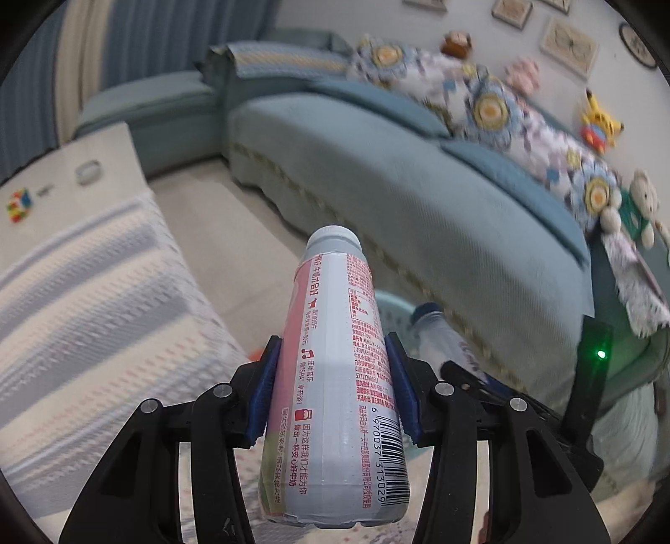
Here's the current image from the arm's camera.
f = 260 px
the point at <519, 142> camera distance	698 millimeters.
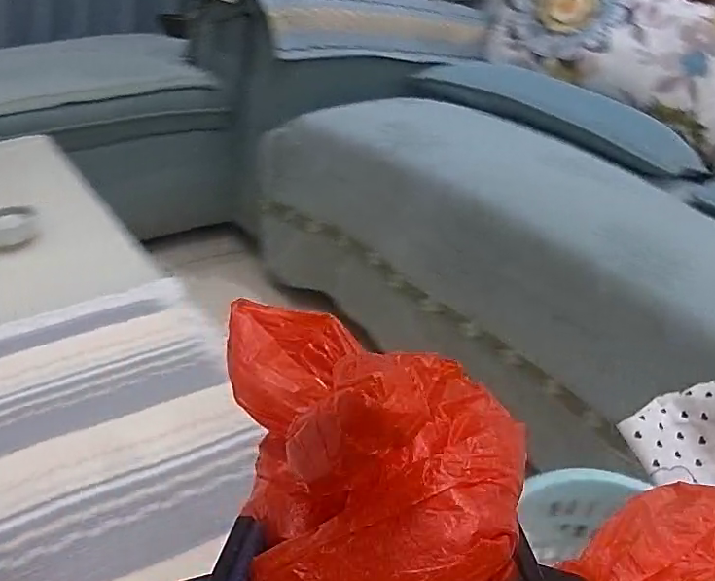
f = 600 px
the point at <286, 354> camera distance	128 millimeters.
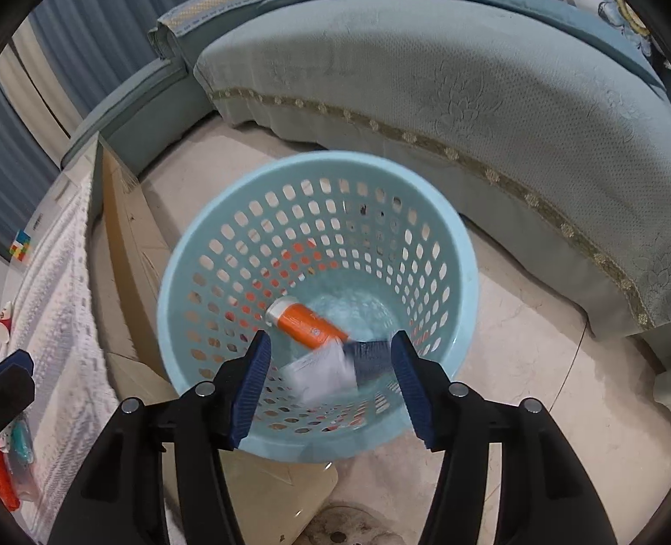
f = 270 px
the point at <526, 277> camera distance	458 millimeters.
